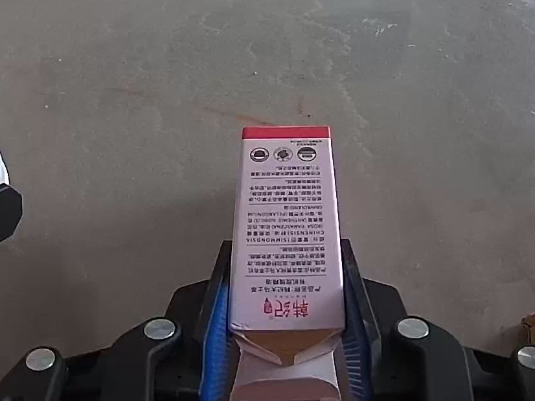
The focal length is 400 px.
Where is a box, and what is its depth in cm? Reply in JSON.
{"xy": [285, 274], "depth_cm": 10.0}
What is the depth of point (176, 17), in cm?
24.2
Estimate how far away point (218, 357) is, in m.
0.080
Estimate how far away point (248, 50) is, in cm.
21.8
